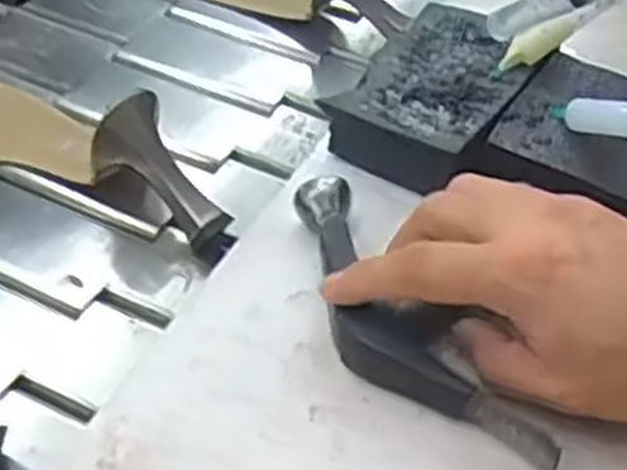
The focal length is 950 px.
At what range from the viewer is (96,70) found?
2.142ft

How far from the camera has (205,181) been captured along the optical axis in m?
0.576

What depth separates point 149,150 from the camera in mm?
524

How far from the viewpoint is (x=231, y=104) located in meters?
0.630

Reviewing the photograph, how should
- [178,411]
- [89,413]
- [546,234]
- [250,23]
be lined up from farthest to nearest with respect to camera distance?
[250,23], [89,413], [178,411], [546,234]

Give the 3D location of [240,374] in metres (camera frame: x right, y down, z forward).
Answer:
(-0.031, 0.059, 0.409)

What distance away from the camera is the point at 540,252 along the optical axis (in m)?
0.353

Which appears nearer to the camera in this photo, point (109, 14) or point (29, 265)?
point (29, 265)

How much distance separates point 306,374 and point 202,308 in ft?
0.204

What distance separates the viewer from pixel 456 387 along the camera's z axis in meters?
0.384

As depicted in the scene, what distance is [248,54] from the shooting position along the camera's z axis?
67.2 cm

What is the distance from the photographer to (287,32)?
683 millimetres

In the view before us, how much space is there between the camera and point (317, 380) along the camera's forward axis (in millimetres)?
406

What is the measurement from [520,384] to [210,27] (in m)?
0.413

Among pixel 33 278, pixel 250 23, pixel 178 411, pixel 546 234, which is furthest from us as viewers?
pixel 250 23

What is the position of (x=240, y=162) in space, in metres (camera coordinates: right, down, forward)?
(-0.044, -0.045, 0.584)

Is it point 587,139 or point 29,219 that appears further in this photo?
point 29,219

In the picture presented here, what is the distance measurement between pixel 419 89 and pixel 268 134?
0.133 m

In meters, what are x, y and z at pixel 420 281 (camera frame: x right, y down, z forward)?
(0.042, 0.018, 0.370)

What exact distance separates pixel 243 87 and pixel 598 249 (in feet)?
1.137

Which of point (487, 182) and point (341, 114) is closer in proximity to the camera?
point (487, 182)

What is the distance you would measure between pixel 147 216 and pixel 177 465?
206 mm

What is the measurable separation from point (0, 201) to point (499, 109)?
293 mm
